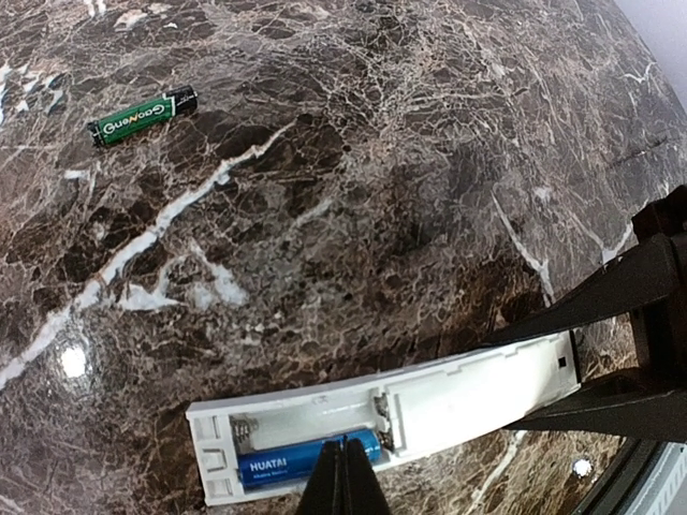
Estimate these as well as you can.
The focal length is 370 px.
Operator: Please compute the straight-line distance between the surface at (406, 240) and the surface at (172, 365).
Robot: 98 millimeters
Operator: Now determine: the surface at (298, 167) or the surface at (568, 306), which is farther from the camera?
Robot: the surface at (298, 167)
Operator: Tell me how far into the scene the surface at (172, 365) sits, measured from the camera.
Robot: 110 millimeters
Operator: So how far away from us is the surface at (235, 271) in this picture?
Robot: 122 millimeters
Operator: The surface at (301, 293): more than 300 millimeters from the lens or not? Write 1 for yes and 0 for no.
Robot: 0
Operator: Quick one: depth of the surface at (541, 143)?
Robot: 183 millimeters
